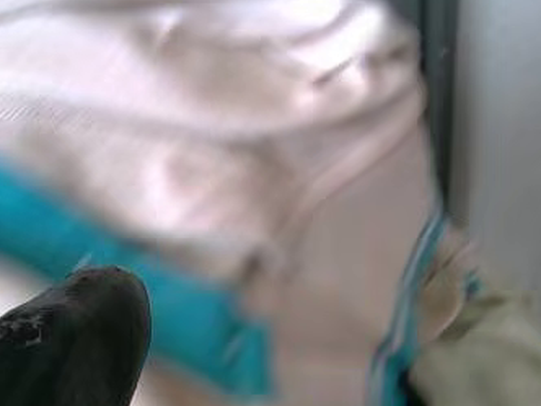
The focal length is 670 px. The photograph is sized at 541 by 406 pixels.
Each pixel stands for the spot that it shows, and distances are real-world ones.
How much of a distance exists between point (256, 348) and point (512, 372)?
165mm

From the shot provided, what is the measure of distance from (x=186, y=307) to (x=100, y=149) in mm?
43

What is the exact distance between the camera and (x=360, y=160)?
205 millimetres

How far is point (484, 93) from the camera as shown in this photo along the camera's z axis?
78.3 cm

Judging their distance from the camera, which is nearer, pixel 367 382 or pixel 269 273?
pixel 269 273

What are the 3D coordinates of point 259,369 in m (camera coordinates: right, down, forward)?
(-0.002, 0.036, 0.145)

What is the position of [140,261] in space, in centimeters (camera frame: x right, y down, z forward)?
(-2.7, 1.3, 14.5)

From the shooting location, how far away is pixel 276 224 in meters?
0.170

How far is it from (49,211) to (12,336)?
70 mm

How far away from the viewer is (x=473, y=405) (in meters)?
0.249

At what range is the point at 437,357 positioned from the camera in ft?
0.865

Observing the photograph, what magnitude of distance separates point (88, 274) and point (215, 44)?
109mm

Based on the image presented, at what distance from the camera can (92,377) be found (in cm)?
8.1

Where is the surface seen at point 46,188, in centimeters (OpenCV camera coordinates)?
(-4.6, -0.3, 14.4)

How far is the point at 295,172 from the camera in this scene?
7.33 inches

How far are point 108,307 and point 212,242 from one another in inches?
2.58

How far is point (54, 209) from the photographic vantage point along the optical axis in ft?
0.467

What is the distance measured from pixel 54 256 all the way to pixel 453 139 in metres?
0.755

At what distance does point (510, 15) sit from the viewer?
0.717 meters
